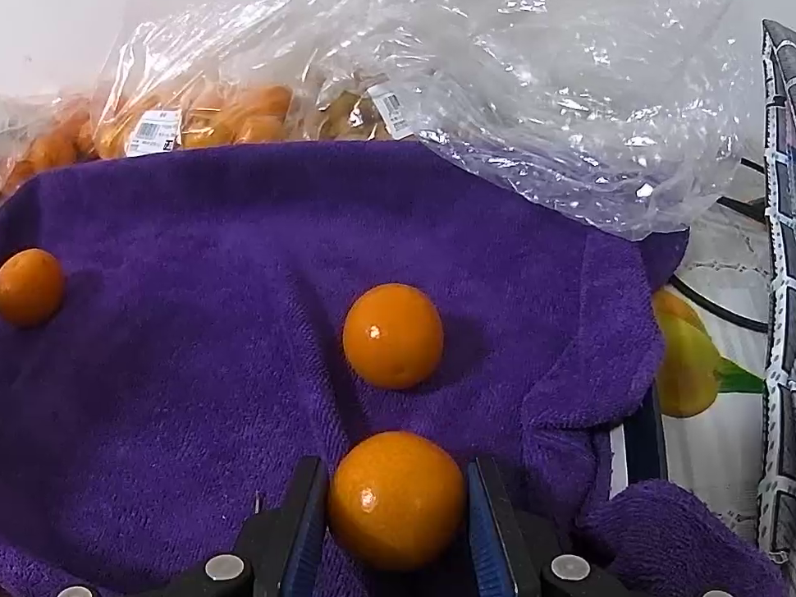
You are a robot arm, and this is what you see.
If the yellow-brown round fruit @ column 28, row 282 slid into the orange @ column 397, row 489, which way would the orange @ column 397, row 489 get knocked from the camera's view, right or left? right
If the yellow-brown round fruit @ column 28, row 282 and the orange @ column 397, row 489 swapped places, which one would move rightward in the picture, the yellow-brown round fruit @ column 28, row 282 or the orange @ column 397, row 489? the yellow-brown round fruit
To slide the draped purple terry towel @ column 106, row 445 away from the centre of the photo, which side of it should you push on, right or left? right
